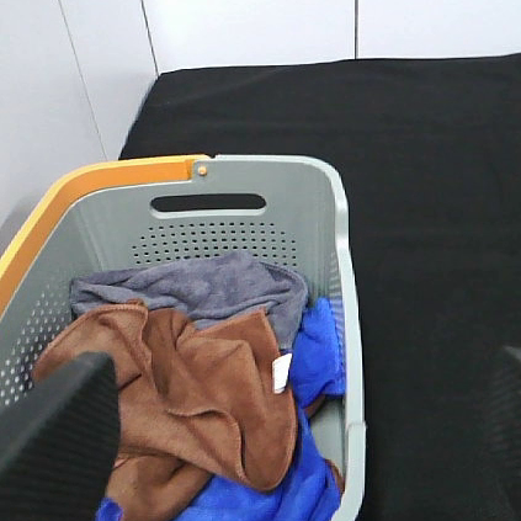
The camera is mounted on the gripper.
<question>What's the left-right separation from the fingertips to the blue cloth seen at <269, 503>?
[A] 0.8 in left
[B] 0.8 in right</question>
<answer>A</answer>
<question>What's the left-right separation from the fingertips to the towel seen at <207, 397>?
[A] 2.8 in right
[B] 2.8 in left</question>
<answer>B</answer>
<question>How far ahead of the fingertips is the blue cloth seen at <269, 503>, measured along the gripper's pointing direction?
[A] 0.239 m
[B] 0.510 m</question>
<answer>A</answer>
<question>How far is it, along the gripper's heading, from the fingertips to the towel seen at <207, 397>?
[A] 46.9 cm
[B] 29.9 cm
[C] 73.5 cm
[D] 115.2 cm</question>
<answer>B</answer>
